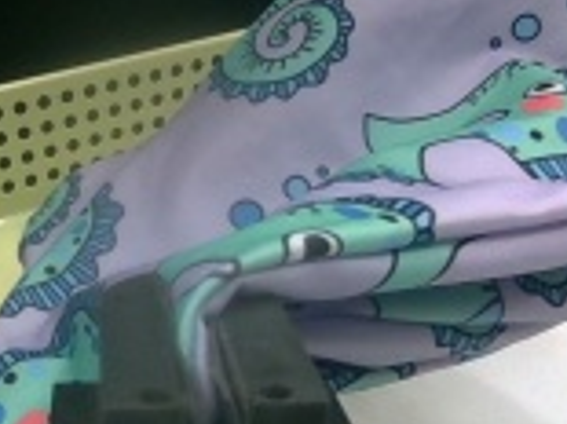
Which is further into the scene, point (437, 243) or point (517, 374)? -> point (517, 374)
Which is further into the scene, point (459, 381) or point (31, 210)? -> point (31, 210)
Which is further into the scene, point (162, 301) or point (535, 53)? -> point (535, 53)
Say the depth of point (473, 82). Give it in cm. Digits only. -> 14.9
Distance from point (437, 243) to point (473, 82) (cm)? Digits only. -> 4.7
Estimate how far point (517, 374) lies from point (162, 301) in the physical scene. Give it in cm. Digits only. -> 30.5
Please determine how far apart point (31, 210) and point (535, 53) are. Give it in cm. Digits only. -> 37.8
